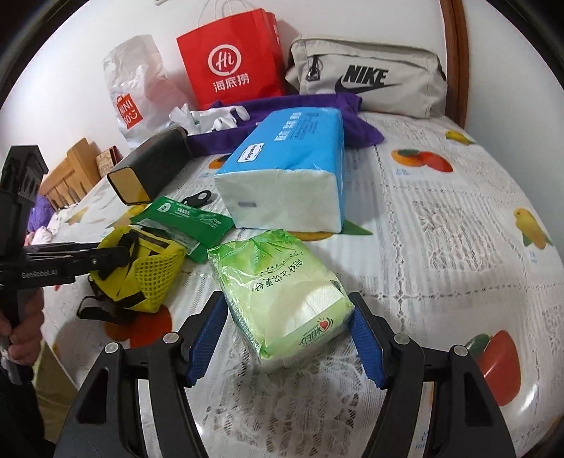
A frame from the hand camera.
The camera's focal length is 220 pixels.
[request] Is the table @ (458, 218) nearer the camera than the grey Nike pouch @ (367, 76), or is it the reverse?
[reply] Closer: the table
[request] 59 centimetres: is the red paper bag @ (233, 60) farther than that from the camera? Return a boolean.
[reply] False
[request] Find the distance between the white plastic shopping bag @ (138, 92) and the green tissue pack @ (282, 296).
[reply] That's roughly 58.4 centimetres.
